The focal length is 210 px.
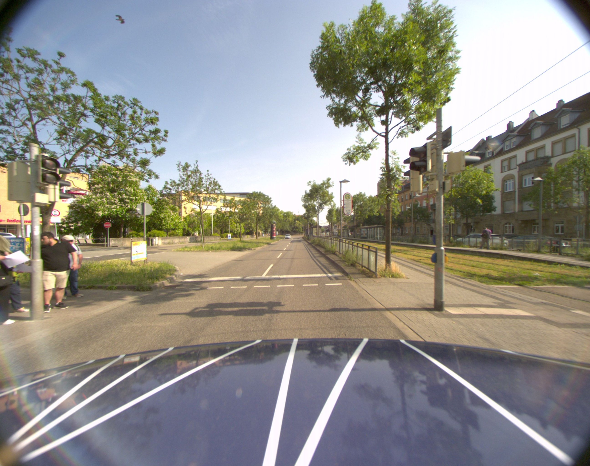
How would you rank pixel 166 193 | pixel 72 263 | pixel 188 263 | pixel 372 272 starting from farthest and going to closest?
1. pixel 166 193
2. pixel 188 263
3. pixel 372 272
4. pixel 72 263

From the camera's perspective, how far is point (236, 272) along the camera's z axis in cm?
945

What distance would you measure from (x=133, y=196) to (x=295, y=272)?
75.5 ft

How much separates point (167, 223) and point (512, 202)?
52395 millimetres

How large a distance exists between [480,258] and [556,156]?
3008 centimetres

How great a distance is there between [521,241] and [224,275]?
18806 millimetres

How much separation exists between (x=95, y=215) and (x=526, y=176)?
55146 mm

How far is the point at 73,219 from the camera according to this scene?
1993cm

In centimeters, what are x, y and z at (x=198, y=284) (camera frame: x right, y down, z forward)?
(-353, 175, 746)

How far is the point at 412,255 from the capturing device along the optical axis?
1506 cm

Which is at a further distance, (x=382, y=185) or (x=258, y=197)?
(x=258, y=197)

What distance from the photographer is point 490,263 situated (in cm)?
1118

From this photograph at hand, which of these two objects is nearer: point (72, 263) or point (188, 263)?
point (72, 263)

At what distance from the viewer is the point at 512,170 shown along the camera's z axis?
3359cm

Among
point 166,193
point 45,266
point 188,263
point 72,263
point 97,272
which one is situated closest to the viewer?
point 45,266

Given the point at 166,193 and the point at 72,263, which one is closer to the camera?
the point at 72,263

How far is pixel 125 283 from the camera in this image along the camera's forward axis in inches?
266

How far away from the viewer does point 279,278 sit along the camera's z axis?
779 cm

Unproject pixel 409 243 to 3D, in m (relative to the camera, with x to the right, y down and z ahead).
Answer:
(13.57, 1.01, 24.88)

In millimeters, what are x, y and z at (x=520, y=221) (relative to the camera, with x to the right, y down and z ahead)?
(34217, -2088, 31548)

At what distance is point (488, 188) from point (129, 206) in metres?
33.4

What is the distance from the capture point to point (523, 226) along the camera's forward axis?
3204 centimetres

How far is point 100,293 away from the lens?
20.0 ft
